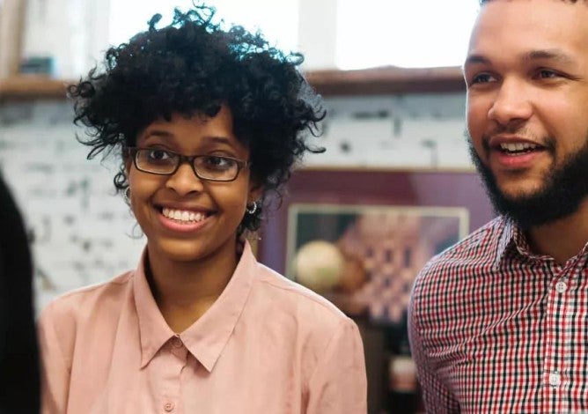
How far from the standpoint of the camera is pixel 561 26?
145 cm

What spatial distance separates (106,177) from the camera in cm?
279

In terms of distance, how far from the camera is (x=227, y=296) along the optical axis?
149cm

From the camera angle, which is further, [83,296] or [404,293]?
[404,293]

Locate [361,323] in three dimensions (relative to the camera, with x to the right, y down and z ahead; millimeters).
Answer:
(186, 321, 2381)

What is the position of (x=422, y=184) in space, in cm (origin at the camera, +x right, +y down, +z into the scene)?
(36, -6, 240)

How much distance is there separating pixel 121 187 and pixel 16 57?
52.1 inches

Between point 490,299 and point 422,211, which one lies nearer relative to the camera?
point 490,299

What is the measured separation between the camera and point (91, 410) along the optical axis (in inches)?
56.8

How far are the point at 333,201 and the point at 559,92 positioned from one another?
1.10 m

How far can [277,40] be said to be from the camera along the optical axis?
1.64 m

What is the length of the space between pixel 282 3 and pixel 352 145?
1.81 ft

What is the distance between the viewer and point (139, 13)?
2906mm

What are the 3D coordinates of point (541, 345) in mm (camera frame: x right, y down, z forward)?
(424, 237, 1479)

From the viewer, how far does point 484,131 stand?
1514 mm

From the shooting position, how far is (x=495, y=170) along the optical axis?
1508 millimetres

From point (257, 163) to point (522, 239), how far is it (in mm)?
503

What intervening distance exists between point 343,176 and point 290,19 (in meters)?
0.57

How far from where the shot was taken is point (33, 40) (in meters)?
2.82

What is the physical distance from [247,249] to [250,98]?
0.28 m

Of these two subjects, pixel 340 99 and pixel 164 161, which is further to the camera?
pixel 340 99
